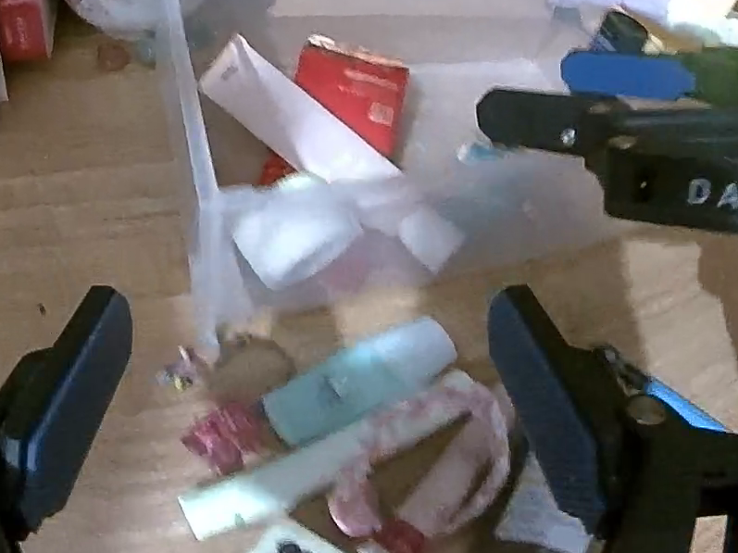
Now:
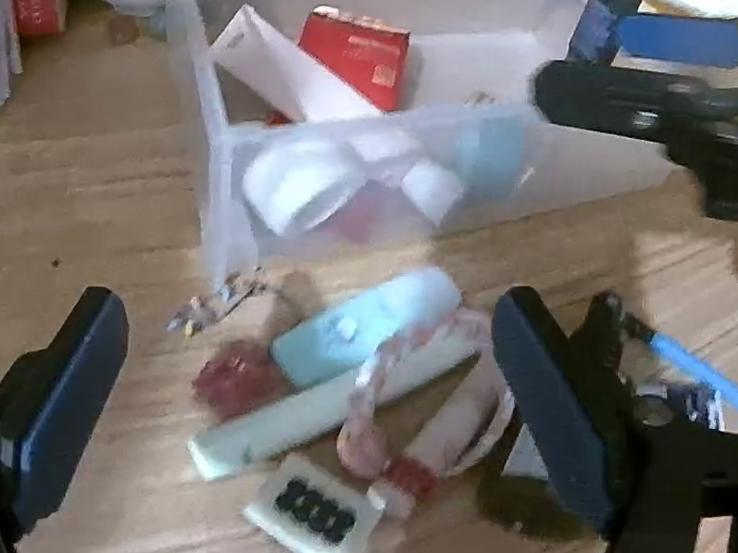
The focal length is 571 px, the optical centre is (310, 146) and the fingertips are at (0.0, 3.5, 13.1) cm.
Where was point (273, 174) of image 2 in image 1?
[265, 220]
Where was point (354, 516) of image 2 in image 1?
out of view
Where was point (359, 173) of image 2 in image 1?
[353, 219]
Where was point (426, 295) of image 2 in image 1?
[420, 350]
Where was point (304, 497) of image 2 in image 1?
out of view
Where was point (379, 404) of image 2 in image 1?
[371, 463]
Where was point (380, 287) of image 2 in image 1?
[374, 340]
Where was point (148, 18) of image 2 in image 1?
[138, 43]
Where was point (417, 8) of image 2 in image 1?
[416, 37]
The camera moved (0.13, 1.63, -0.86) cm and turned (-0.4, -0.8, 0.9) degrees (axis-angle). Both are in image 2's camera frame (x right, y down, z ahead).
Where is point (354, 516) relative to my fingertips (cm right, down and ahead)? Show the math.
Match in image 1: out of view, so can't triangulate
Depth by eye ≈ 13.8 cm
Right of the camera ≈ 1.2 cm
Down from the camera ≈ 10.6 cm
From the fingertips = (right, down, depth) - fingertips = (1.2, 10.6, 13.8) - (0.0, 3.5, 13.1) = (1.2, 7.1, 0.7) cm
Would closing now pinch that exact spot? no
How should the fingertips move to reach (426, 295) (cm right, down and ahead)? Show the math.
Match in image 1: (420, 350)
Lens distortion: too large to triangulate
Depth by eye ≈ 20.3 cm
Right of the camera ≈ 4.3 cm
Down from the camera ≈ 5.5 cm
From the fingertips = (right, down, depth) - fingertips = (4.3, 5.5, 20.3) - (0.0, 3.5, 13.1) = (4.3, 2.0, 7.2) cm
Would closing now pinch that exact spot? no
